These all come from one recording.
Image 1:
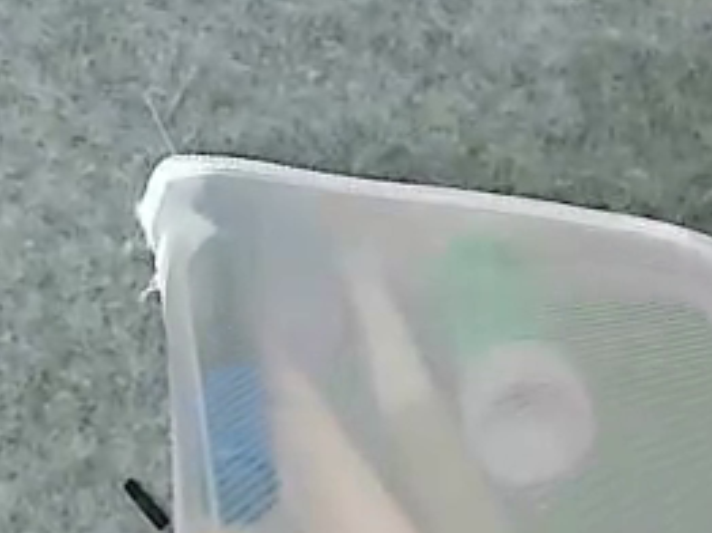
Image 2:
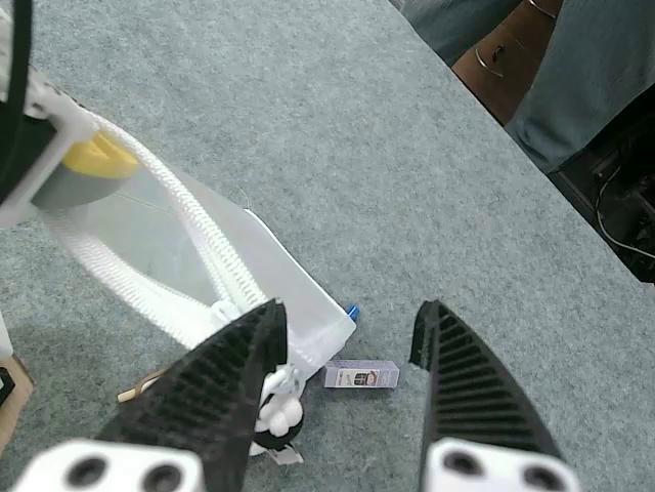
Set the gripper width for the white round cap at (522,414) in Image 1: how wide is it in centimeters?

approximately 2.1 cm

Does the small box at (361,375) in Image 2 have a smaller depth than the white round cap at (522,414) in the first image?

no

